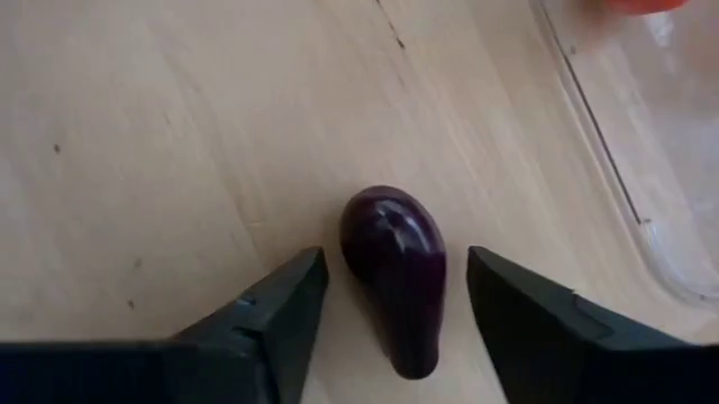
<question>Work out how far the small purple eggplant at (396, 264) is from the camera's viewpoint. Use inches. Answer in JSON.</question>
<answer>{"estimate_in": 3.6}</answer>
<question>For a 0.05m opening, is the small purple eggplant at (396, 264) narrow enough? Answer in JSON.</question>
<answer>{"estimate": true}</answer>
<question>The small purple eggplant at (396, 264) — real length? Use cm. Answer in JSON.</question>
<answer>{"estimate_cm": 4.9}</answer>
